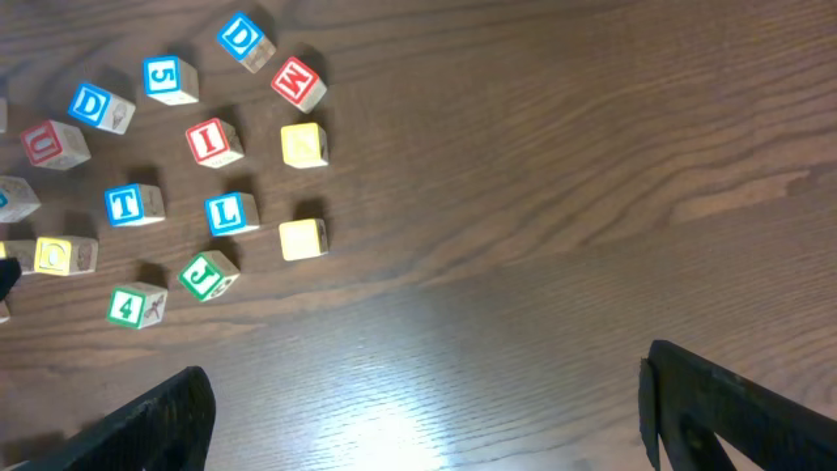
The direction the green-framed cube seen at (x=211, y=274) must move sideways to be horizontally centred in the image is right.
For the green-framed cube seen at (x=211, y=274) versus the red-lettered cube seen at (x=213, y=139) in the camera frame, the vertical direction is down.
